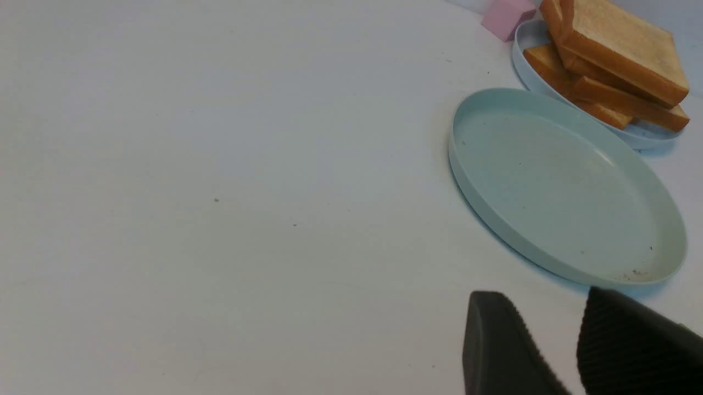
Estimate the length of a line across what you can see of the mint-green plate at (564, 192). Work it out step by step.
True span ~ 17.8 cm
Opposite edges: (456, 111), (673, 273)
Apparent span = sqrt((673 - 456)**2 + (273 - 111)**2) = 271 px
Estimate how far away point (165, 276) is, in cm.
21.7
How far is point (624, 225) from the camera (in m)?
0.357
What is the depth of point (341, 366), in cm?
21.7
